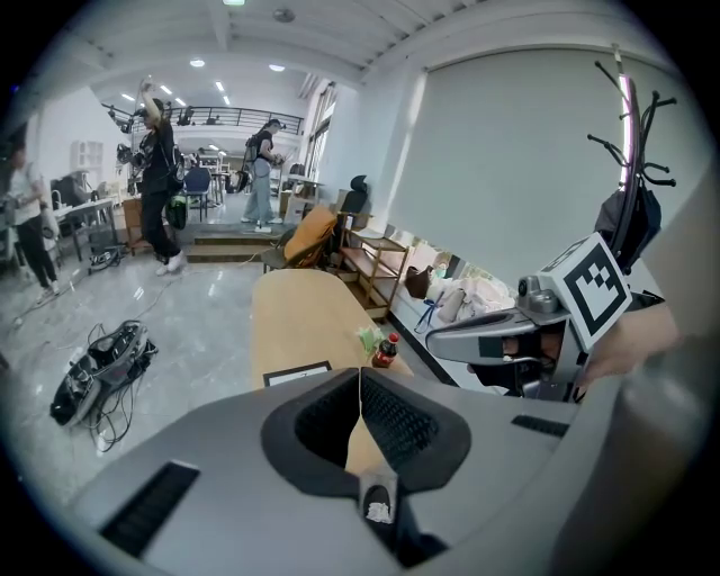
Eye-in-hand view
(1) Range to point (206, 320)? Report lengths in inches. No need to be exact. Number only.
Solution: 40
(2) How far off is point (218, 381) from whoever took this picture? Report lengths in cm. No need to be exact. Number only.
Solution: 71
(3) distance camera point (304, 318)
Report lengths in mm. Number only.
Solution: 688
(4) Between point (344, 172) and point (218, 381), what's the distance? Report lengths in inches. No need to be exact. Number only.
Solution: 107
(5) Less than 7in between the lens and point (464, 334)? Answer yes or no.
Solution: Yes.
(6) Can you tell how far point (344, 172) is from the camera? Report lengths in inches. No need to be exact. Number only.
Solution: 88
